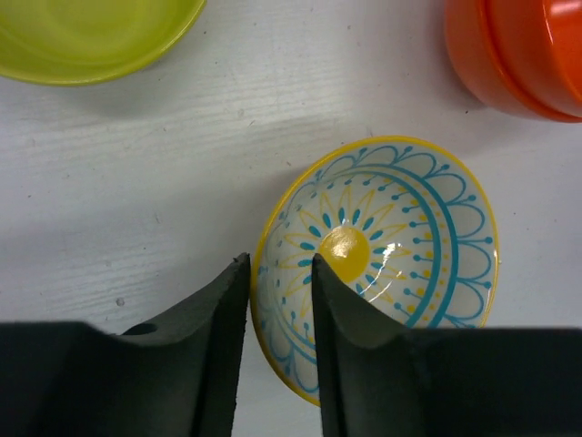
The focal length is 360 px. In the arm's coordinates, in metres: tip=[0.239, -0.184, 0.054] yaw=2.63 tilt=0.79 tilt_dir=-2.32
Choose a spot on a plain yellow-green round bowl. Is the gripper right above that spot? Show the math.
Plain yellow-green round bowl: pixel (55, 41)
Spot straight below the gripper: (273, 274)
Error right in the picture ≈ -0.089 m
Error up in the picture ≈ 0.100 m
Picture right, in the arm's axes = (cos(yaw), sin(yaw)) = (cos(2.63), sin(2.63)) = (-0.872, 0.490)
Picture up, in the arm's axes = (-sin(yaw), cos(yaw)) = (-0.490, -0.872)
Move = error right × picture right + error up × picture up = -0.089 × (-0.872, 0.490) + 0.100 × (-0.490, -0.872) = (0.029, -0.131) m
Target = tip + move = (0.239, -0.184) + (0.029, -0.131) = (0.268, -0.315) m
Length of the move = √(0.029² + (-0.131)²) = 0.134 m
Lined up (within 0.02 m)? 0.134 ≥ 0.02, so no
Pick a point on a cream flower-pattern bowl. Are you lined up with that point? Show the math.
Cream flower-pattern bowl: pixel (395, 213)
Spot straight below the gripper: (273, 274)
Error right in the picture ≈ 0.069 m
Error up in the picture ≈ 0.026 m
Picture right, in the arm's axes = (cos(yaw), sin(yaw)) = (cos(2.63), sin(2.63)) = (-0.872, 0.490)
Picture up, in the arm's axes = (-sin(yaw), cos(yaw)) = (-0.490, -0.872)
Move = error right × picture right + error up × picture up = 0.069 × (-0.872, 0.490) + 0.026 × (-0.490, -0.872) = (-0.073, 0.011) m
Target = tip + move = (0.239, -0.184) + (-0.073, 0.011) = (0.166, -0.173) m
Length of the move = √((-0.073)² + 0.011²) = 0.074 m
Lined up (within 0.02 m)? 0.074 ≥ 0.02, so no
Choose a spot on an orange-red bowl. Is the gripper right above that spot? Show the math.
Orange-red bowl: pixel (474, 55)
Spot straight below the gripper: (273, 274)
Error right in the picture ≈ 0.086 m
Error up in the picture ≈ 0.098 m
Picture right, in the arm's axes = (cos(yaw), sin(yaw)) = (cos(2.63), sin(2.63)) = (-0.872, 0.490)
Picture up, in the arm's axes = (-sin(yaw), cos(yaw)) = (-0.490, -0.872)
Move = error right × picture right + error up × picture up = 0.086 × (-0.872, 0.490) + 0.098 × (-0.490, -0.872) = (-0.123, -0.043) m
Target = tip + move = (0.239, -0.184) + (-0.123, -0.043) = (0.116, -0.227) m
Length of the move = √((-0.123)² + (-0.043)²) = 0.130 m
Lined up (within 0.02 m)? 0.130 ≥ 0.02, so no
